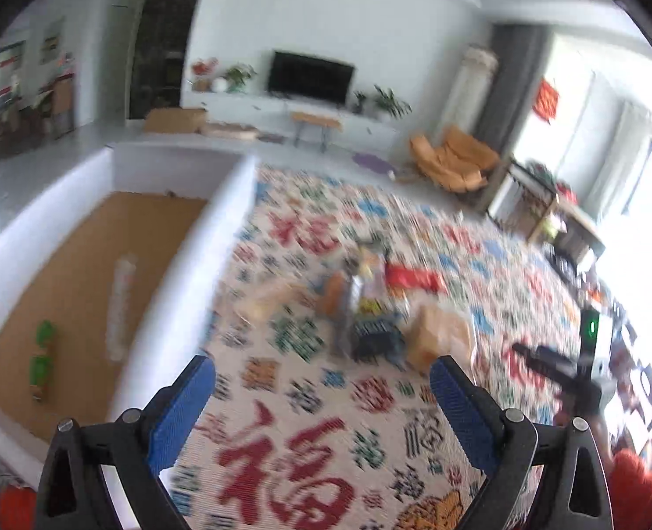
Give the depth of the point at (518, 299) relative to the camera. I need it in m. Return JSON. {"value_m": 0.484}
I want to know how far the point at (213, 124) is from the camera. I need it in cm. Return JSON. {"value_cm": 234.2}
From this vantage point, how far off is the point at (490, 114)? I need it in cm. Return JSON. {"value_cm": 205.5}
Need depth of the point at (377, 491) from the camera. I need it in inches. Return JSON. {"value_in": 7.0}
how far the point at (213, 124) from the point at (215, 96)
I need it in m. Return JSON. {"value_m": 0.319}
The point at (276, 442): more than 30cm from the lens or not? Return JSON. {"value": false}
